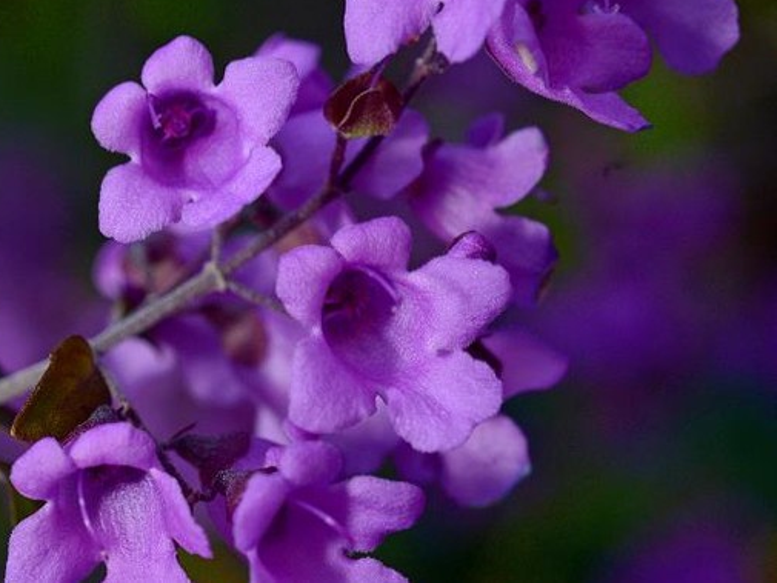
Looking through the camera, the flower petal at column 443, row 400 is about 5 inches away.
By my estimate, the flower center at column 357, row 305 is 5 inches from the camera.
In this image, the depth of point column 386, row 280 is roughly 5 inches.
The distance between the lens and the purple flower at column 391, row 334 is 5 inches.
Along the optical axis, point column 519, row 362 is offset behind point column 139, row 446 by 1 inch.
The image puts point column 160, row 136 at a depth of 5 inches.
